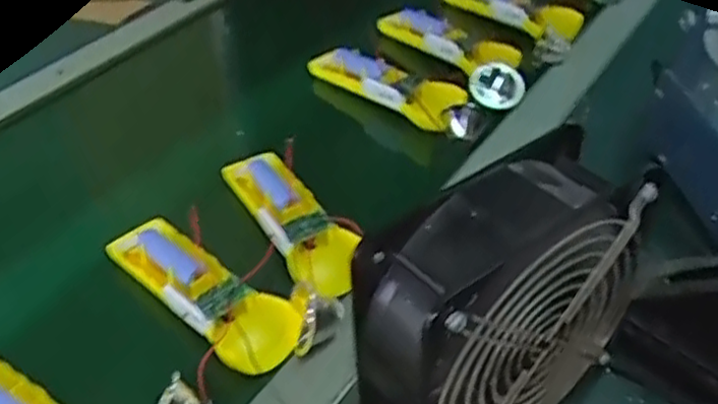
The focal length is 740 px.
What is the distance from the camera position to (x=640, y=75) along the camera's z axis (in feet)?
1.493

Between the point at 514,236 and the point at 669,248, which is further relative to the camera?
the point at 669,248

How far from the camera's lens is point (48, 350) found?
54.6 centimetres

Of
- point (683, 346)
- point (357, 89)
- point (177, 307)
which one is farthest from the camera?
point (357, 89)

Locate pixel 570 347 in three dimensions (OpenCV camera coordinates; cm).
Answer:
(10.4, 7.2, 36.5)

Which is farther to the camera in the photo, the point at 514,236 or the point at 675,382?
the point at 675,382

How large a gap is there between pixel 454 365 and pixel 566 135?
12.7 centimetres

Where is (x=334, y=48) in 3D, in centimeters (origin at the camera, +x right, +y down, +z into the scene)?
(-2.0, -12.2, 58.8)

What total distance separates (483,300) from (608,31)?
0.285 metres

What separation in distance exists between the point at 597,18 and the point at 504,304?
12.69 inches

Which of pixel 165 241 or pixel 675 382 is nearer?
pixel 675 382

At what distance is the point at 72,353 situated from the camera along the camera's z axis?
54.4 cm

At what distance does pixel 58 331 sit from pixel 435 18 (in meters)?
0.377

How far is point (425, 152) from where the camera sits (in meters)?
0.564

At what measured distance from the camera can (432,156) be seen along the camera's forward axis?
22.10 inches

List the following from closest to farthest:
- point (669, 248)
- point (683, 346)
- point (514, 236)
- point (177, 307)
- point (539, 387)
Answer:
point (514, 236) < point (539, 387) < point (683, 346) < point (177, 307) < point (669, 248)

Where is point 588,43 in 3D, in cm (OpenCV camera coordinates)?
(16.0, -11.1, 51.7)

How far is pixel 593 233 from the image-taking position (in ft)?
1.062

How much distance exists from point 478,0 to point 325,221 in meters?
0.262

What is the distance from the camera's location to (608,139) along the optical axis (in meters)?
0.516

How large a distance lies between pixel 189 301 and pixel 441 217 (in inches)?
7.49

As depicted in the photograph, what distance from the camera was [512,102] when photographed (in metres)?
0.541

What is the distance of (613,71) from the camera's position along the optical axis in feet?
1.608
